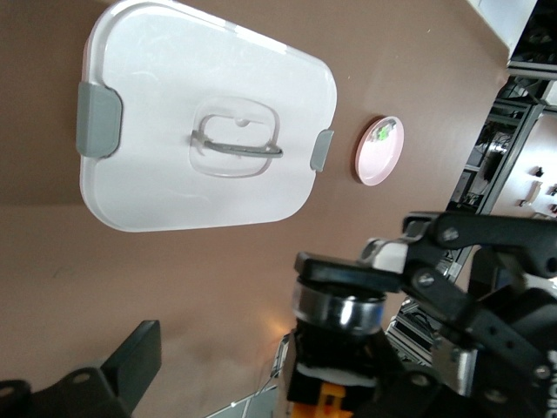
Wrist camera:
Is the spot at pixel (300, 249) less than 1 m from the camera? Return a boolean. true
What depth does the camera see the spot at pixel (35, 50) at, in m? ~0.37 m
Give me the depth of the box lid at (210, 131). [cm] ~38 cm
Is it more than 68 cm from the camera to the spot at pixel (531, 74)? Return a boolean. true
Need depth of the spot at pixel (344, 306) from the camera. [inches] ~6 in
